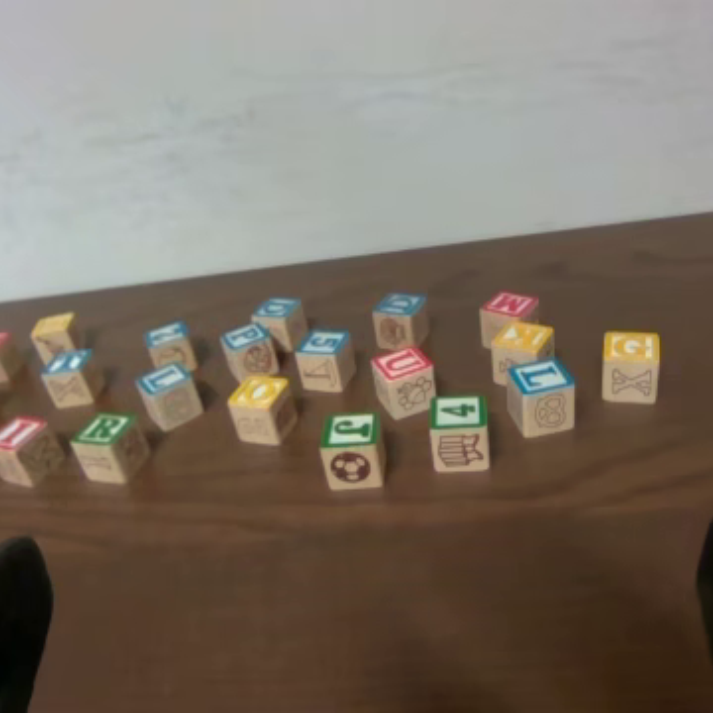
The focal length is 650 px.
If I crop a thin strip at a time from the left side, which of the yellow-faced cube near (630, 347) or the blue-lettered cube near (327, 357) stays in the picture longer?
1: the yellow-faced cube
2: the blue-lettered cube

1

A vertical partition drawn in the image halfway between the yellow-faced cube near (630, 347) and the blue-lettered cube near (327, 357) splits the picture in two. Which part holds the yellow-faced cube near (630, 347): right or left?
1: left
2: right

2

